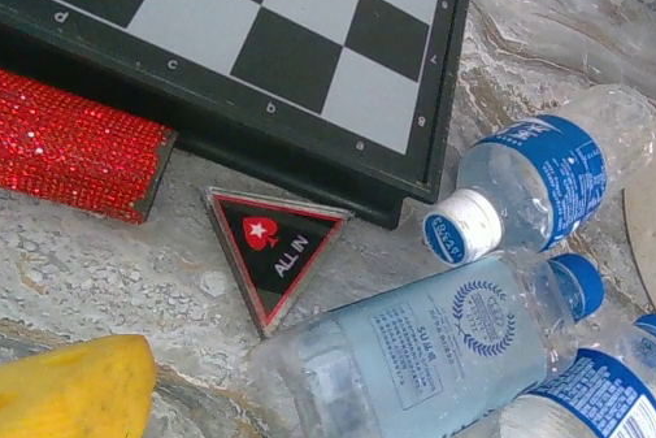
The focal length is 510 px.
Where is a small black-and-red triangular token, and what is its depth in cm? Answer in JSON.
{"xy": [276, 241], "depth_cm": 21.8}
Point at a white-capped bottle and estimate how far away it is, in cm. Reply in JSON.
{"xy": [531, 181], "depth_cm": 23.0}
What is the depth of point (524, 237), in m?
0.234
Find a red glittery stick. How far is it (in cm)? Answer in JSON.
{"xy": [50, 143], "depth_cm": 16.5}
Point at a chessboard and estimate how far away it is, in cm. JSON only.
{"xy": [264, 5], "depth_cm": 22.1}
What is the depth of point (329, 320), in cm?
17.2
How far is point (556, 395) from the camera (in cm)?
20.5
